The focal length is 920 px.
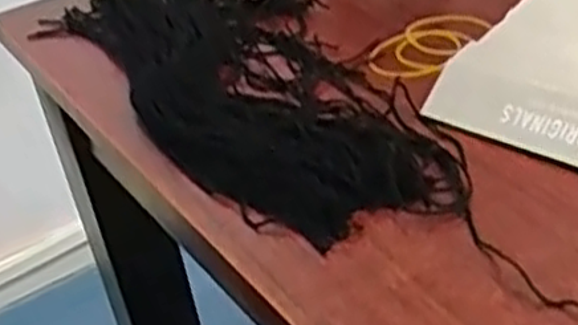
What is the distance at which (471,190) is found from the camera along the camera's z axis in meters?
0.385

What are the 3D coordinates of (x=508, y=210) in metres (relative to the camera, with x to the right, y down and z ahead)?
(0.090, 0.019, 0.372)

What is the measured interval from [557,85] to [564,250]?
101mm

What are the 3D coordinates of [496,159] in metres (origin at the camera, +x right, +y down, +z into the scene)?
(0.092, -0.001, 0.406)

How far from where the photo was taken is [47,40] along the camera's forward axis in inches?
22.18

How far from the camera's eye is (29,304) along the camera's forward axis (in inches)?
57.96

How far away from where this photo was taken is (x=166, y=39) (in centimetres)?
51.3

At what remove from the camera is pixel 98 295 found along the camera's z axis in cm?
146.5

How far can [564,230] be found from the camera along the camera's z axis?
1.179ft

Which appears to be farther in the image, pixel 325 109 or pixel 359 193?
pixel 325 109

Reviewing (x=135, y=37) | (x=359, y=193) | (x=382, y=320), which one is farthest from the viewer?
(x=135, y=37)

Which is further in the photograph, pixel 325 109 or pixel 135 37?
pixel 135 37

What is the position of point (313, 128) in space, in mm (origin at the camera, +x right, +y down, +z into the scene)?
(11, -16, 424)

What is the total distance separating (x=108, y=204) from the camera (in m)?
0.604

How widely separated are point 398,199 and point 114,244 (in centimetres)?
30.8

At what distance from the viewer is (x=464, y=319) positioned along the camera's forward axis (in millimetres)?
323

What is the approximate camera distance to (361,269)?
14.03 inches

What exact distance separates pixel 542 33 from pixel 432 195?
12.8cm

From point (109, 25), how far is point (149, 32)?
0.039m

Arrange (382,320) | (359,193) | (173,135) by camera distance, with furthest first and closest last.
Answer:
(173,135)
(359,193)
(382,320)

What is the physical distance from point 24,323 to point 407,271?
3.944 ft

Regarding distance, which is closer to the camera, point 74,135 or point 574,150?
point 574,150

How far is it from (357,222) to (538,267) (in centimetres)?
7.6
